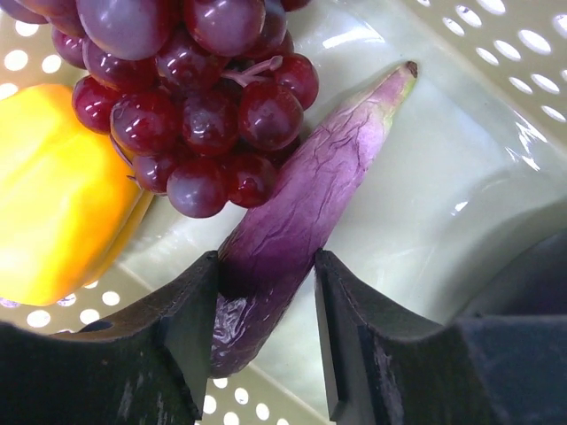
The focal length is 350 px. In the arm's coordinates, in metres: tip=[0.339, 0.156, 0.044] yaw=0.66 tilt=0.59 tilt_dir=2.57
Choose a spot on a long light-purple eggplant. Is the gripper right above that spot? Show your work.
Long light-purple eggplant: at (267, 256)
Going straight down, the gripper lands at: (272, 260)
Error right in the picture ≈ 0.004 m
Error up in the picture ≈ 0.012 m
Picture right, in the arm's axes = (cos(yaw), sin(yaw)) = (cos(0.66), sin(0.66)) = (0.790, 0.613)
Picture up, in the arm's axes = (-sin(yaw), cos(yaw)) = (-0.613, 0.790)
Move = error right * picture right + error up * picture up = 0.004 * (0.790, 0.613) + 0.012 * (-0.613, 0.790) = (-0.004, 0.012) m
New position = tip + move = (0.339, 0.156) + (-0.004, 0.012) = (0.335, 0.168) m
Length of the move = sqrt((-0.004)^2 + 0.012^2) = 0.013 m
Lined up (within 0.02 m)? 0.013 < 0.02, so yes
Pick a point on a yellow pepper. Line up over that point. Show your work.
Yellow pepper: at (72, 208)
Going straight down, the gripper lands at: (272, 260)
Error right in the picture ≈ -0.063 m
Error up in the picture ≈ 0.031 m
Picture right, in the arm's axes = (cos(yaw), sin(yaw)) = (cos(0.66), sin(0.66)) = (0.790, 0.613)
Picture up, in the arm's axes = (-sin(yaw), cos(yaw)) = (-0.613, 0.790)
Move = error right * picture right + error up * picture up = -0.063 * (0.790, 0.613) + 0.031 * (-0.613, 0.790) = (-0.069, -0.014) m
New position = tip + move = (0.339, 0.156) + (-0.069, -0.014) = (0.270, 0.142) m
Length of the move = sqrt((-0.069)^2 + (-0.014)^2) = 0.070 m
Already lined up (within 0.02 m)? 0.070 >= 0.02, so no
